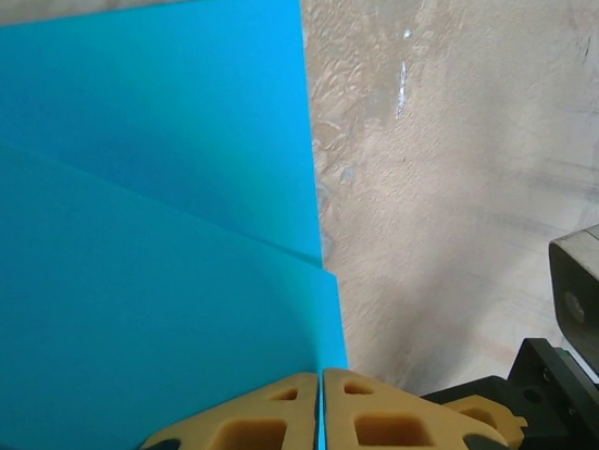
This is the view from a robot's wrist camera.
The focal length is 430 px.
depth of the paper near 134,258 5.9 cm
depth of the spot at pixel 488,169 15.9 cm
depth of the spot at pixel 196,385 7.1 cm
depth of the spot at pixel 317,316 9.1 cm
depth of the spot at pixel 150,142 5.7 cm
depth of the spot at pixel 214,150 6.5 cm
